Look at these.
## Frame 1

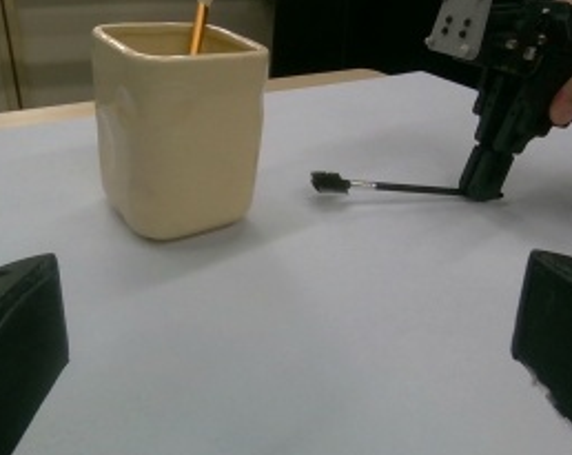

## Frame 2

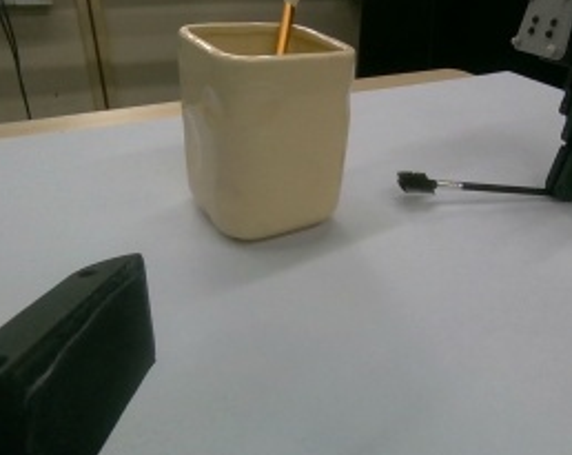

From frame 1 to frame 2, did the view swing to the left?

Yes.

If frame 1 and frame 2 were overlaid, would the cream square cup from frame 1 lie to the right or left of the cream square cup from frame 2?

Left.

